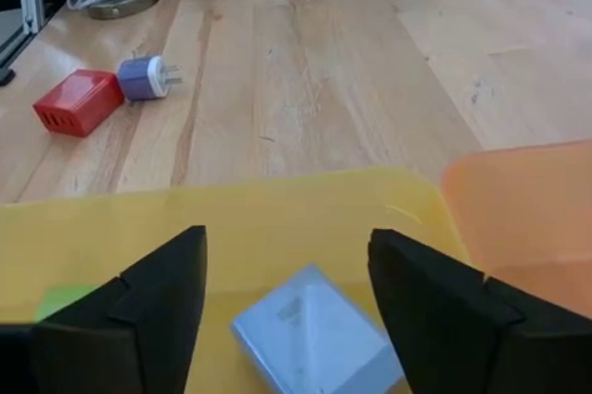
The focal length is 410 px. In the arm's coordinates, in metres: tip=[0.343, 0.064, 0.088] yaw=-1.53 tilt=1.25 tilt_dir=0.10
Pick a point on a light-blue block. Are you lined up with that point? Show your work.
Light-blue block: pixel (314, 333)
Where the gripper would land if it went straight down: (309, 354)
Offset right in the image ≈ 0.002 m
Offset up in the image ≈ 0.009 m
Image right, in the arm's axes = (cos(yaw), sin(yaw)) = (cos(-1.53), sin(-1.53)) = (0.041, -0.999)
Image up, in the arm's axes = (-sin(yaw), cos(yaw)) = (0.999, 0.041)
Move = offset right * image right + offset up * image up = 0.002 * (0.041, -0.999) + 0.009 * (0.999, 0.041) = (0.009, -0.002) m
Target = tip + move = (0.343, 0.064) + (0.009, -0.002) = (0.352, 0.062) m
Length of the move = sqrt(0.009^2 + (-0.002)^2) = 0.009 m
Lined up (within 0.02 m)? 0.009 < 0.02, so yes
